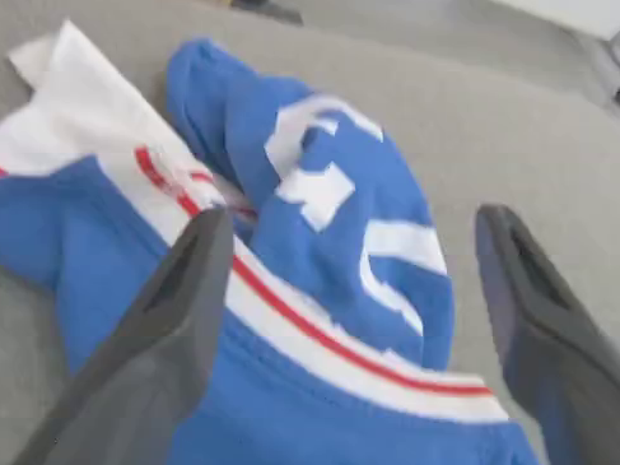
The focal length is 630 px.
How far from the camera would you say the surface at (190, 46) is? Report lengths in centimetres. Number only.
31.5

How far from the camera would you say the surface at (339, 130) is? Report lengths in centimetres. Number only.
25.2

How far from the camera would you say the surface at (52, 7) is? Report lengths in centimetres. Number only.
30.4

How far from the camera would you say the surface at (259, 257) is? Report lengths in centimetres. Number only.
22.4

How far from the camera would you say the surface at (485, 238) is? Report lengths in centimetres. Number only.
10.0

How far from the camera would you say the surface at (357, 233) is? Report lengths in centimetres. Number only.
24.0

